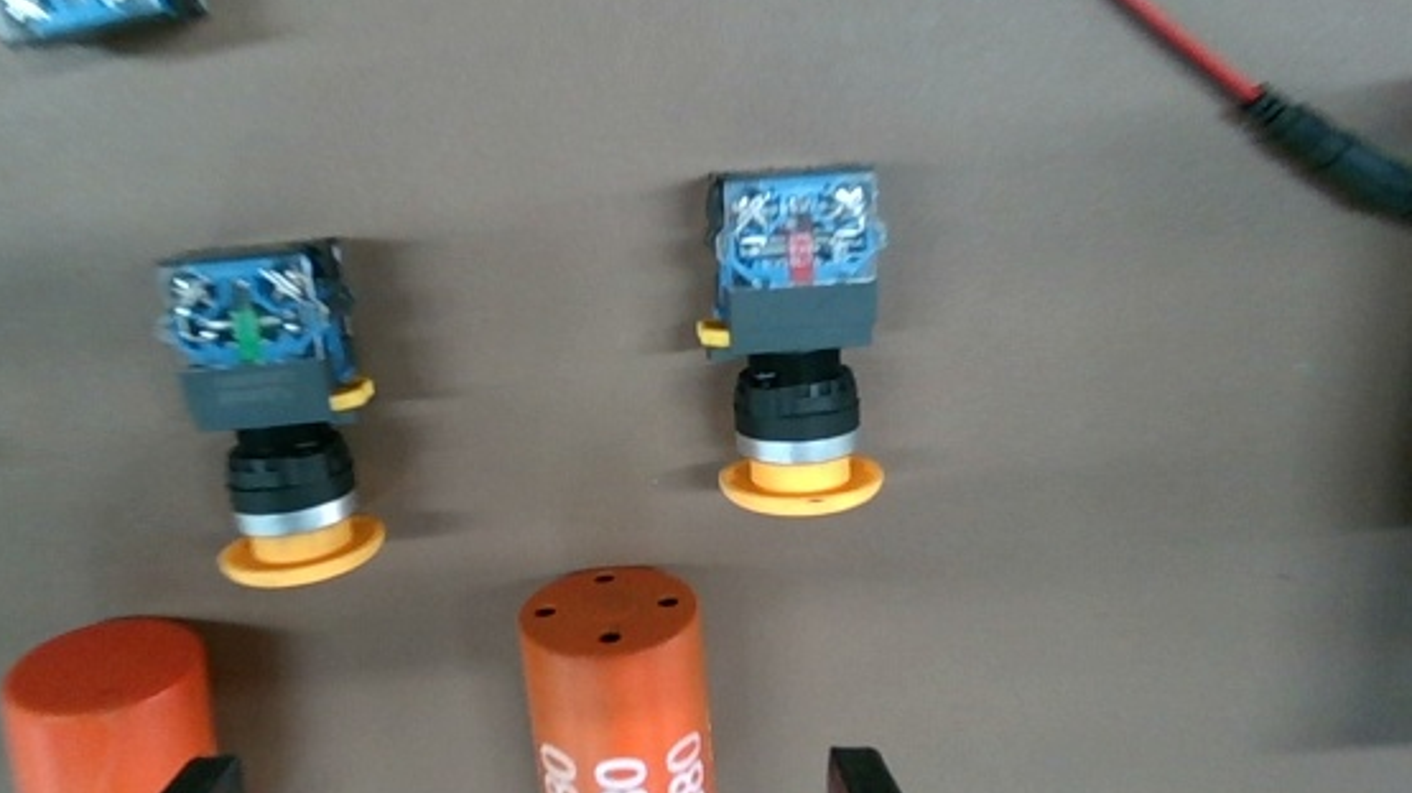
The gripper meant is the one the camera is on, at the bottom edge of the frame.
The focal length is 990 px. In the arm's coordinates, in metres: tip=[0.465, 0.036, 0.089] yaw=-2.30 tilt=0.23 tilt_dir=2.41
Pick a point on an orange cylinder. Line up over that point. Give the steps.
Orange cylinder: at (610, 638)
Going straight down, the gripper lands at: (564, 515)
Offset right in the picture ~ 0.011 m
Offset up in the picture ~ -0.018 m
Picture right, in the arm's axes = (cos(yaw), sin(yaw)) = (cos(-2.30), sin(-2.30)) = (-0.666, -0.746)
Picture up, in the arm's axes = (-sin(yaw), cos(yaw)) = (0.746, -0.666)
Move = offset right * picture right + offset up * picture up = 0.011 * (-0.666, -0.746) + (-0.018) * (0.746, -0.666) = (-0.021, 0.004) m
Target = tip + move = (0.465, 0.036) + (-0.021, 0.004) = (0.444, 0.040) m
Distance to move = sqrt((-0.021)**2 + 0.004**2) = 0.021 m
Lined up to begin with (within 0.02 m)? 0.021 >= 0.02, so no
